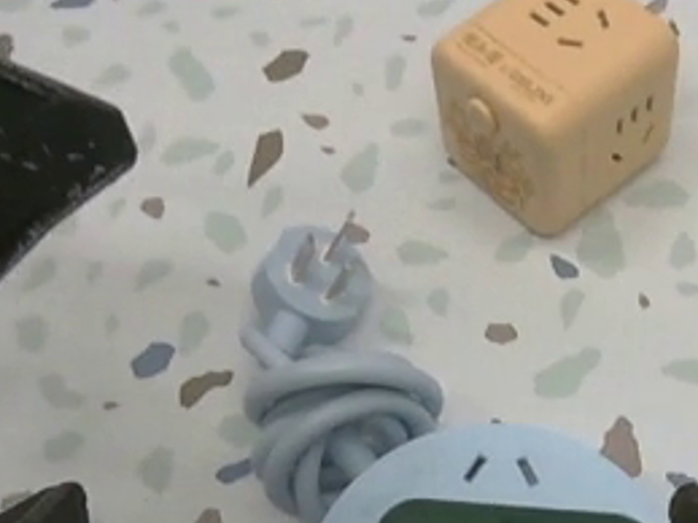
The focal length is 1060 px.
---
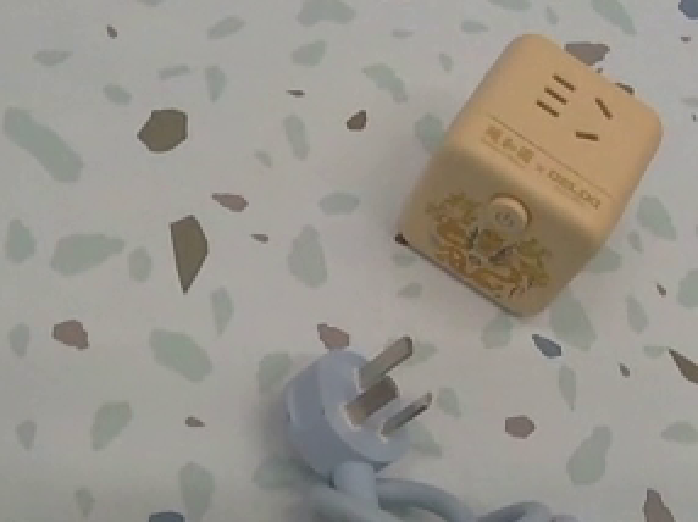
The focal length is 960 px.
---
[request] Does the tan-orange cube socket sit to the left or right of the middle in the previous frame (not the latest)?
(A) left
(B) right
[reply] (B) right
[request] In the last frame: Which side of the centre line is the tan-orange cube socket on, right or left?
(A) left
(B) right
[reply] (B) right
